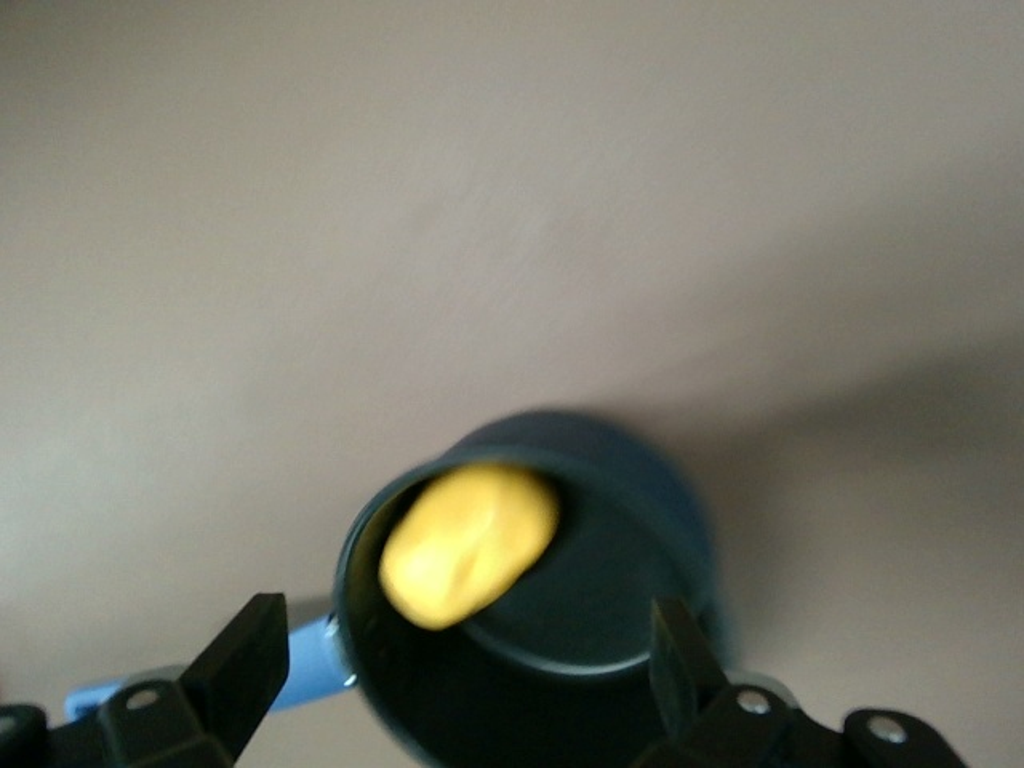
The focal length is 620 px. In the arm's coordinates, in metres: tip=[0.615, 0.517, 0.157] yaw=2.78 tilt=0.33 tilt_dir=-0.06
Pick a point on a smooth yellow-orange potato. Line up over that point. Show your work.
Smooth yellow-orange potato: pixel (482, 524)
Going straight down, the gripper lands at: (590, 439)
Error right in the image ≈ -0.034 m
Error up in the image ≈ -0.020 m
Image right, in the arm's axes = (cos(yaw), sin(yaw)) = (cos(2.78), sin(2.78)) = (-0.935, 0.354)
Image up, in the arm's axes = (-sin(yaw), cos(yaw)) = (-0.354, -0.935)
Move = error right × image right + error up × image up = -0.034 × (-0.935, 0.354) + (-0.020) × (-0.354, -0.935) = (0.039, 0.007) m
New position = tip + move = (0.615, 0.517) + (0.039, 0.007) = (0.654, 0.524) m
Length of the move = √(0.039² + 0.007²) = 0.040 m
Already lined up (within 0.02 m)? 0.040 ≥ 0.02, so no
